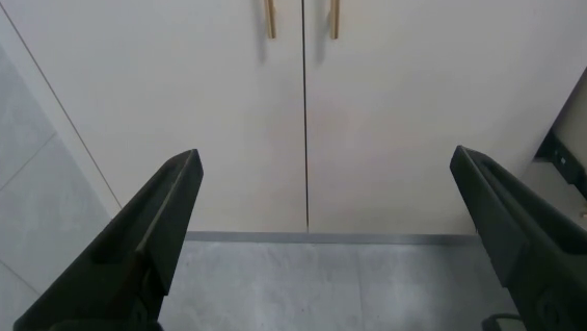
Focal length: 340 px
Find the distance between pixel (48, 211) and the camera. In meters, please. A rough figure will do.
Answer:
0.57 m
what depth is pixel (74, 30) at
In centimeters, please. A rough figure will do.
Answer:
46 cm
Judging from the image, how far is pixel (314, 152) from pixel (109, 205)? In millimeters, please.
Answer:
441 mm
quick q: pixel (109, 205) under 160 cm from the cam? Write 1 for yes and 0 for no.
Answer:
1
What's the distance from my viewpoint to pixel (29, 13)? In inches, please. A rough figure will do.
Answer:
18 in
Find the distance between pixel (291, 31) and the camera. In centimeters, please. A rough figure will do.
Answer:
45 cm
